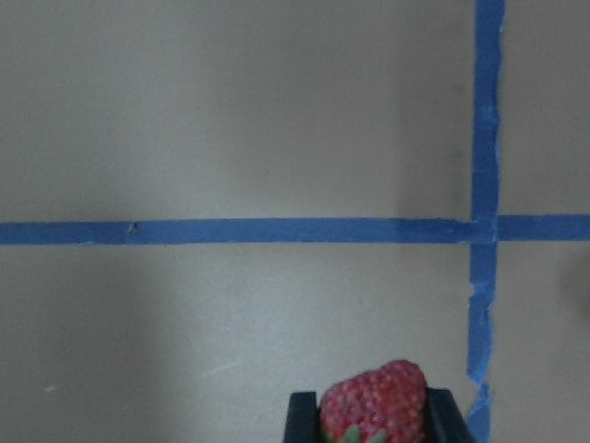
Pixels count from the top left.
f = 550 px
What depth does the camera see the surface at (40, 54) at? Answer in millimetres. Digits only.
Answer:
217
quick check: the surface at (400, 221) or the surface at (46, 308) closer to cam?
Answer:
surface at (400, 221)
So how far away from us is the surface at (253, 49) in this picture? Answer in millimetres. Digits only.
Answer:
200
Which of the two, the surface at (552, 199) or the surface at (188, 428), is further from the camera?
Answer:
surface at (188, 428)
